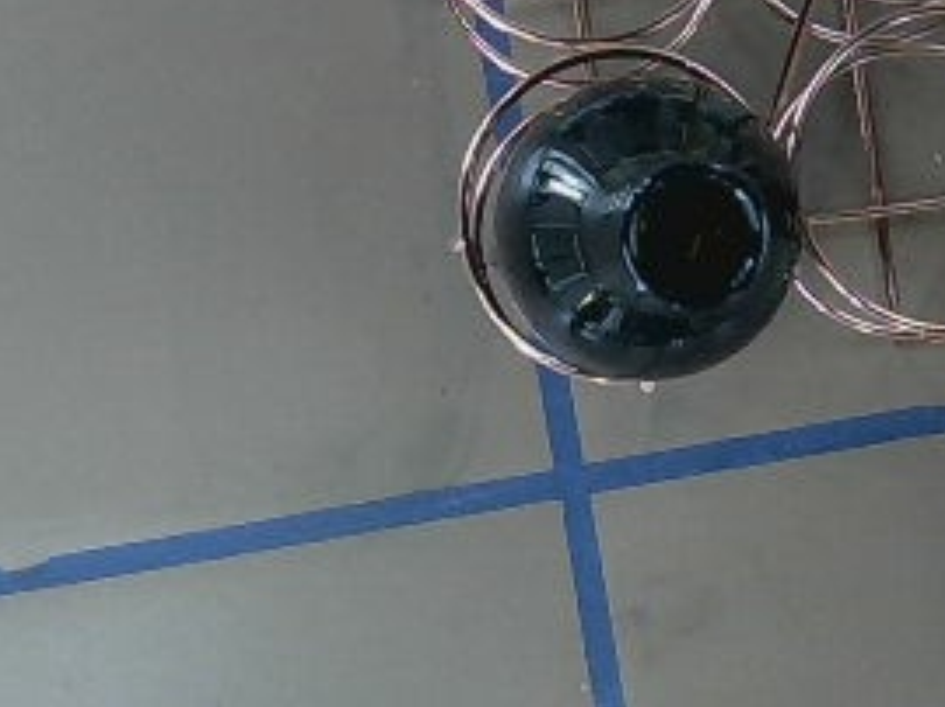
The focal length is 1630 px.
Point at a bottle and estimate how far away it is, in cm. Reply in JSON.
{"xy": [642, 197], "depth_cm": 27.7}
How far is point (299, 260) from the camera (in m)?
0.54
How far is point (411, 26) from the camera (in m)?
0.54
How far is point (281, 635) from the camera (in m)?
0.53
